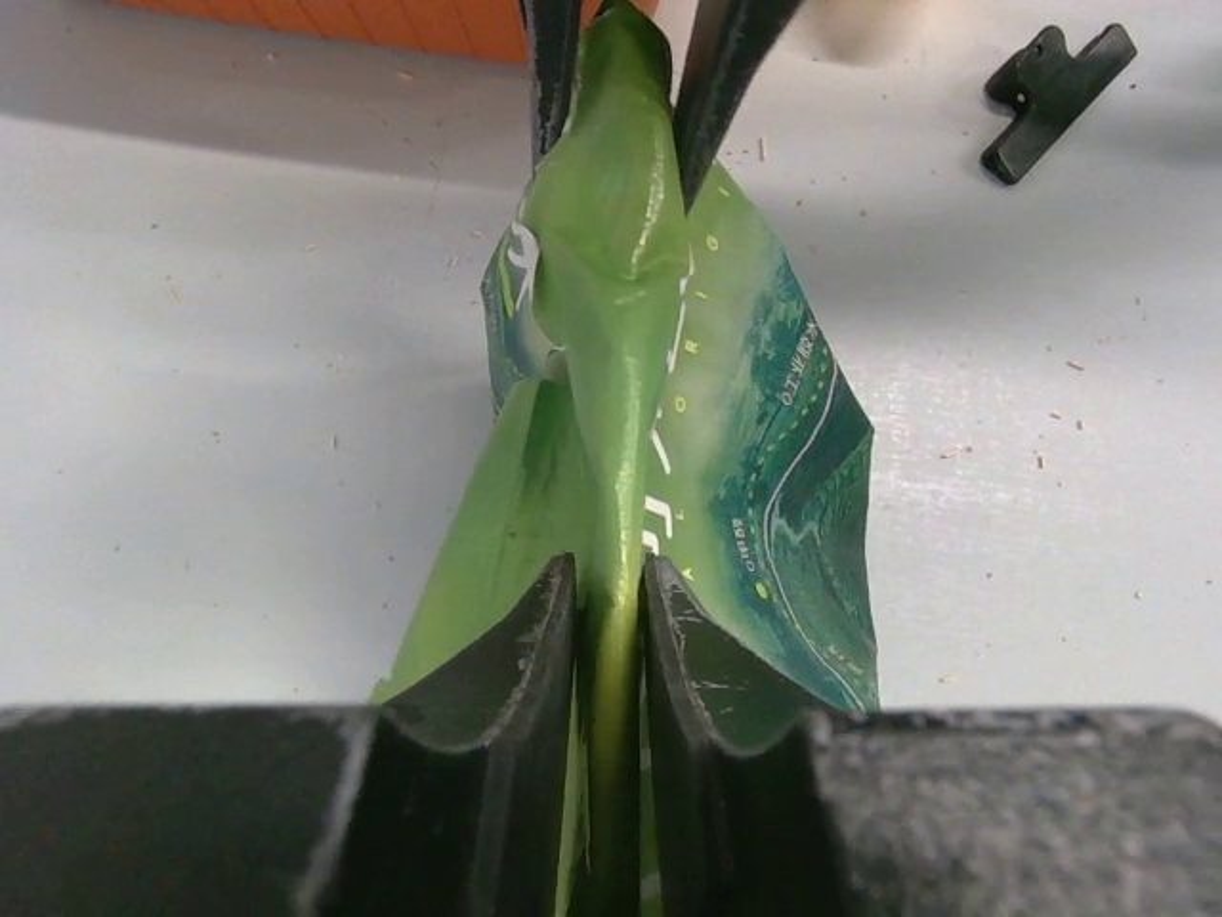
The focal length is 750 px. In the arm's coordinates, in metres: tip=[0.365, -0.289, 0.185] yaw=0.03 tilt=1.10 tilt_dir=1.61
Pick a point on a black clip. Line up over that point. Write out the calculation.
Black clip: at (1051, 85)
Going straight down, the gripper lands at: (608, 553)
Error right in the image ~ 0.212 m
Error up in the image ~ 0.241 m
Image right, in the arm's axes = (cos(yaw), sin(yaw)) = (cos(0.03), sin(0.03)) = (1.000, 0.030)
Image up, in the arm's axes = (-sin(yaw), cos(yaw)) = (-0.030, 1.000)
Move = error right * image right + error up * image up = 0.212 * (1.000, 0.030) + 0.241 * (-0.030, 1.000) = (0.205, 0.247) m
Goal = tip + move = (0.365, -0.289) + (0.205, 0.247) = (0.570, -0.042) m
Length of the move = sqrt(0.205**2 + 0.247**2) = 0.321 m
Already lined up (within 0.02 m)? 0.321 >= 0.02, so no
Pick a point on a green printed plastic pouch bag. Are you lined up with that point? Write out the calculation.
Green printed plastic pouch bag: at (722, 467)
Going straight down, the gripper lands at: (608, 553)
Error right in the image ~ 0.030 m
Error up in the image ~ 0.029 m
Image right, in the arm's axes = (cos(yaw), sin(yaw)) = (cos(0.03), sin(0.03)) = (1.000, 0.030)
Image up, in the arm's axes = (-sin(yaw), cos(yaw)) = (-0.030, 1.000)
Move = error right * image right + error up * image up = 0.030 * (1.000, 0.030) + 0.029 * (-0.030, 1.000) = (0.029, 0.030) m
Goal = tip + move = (0.365, -0.289) + (0.029, 0.030) = (0.394, -0.259) m
Length of the move = sqrt(0.029**2 + 0.030**2) = 0.042 m
Lined up (within 0.02 m)? 0.042 >= 0.02, so no
